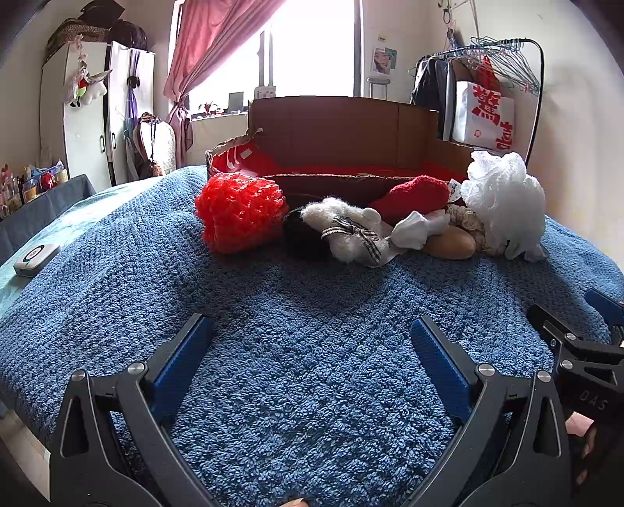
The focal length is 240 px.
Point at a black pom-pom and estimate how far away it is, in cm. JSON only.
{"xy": [304, 243], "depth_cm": 14.5}
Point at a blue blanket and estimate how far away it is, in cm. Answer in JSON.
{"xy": [311, 396], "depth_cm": 7.5}
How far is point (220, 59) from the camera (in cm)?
144.9
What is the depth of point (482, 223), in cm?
17.9
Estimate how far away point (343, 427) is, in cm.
6.3
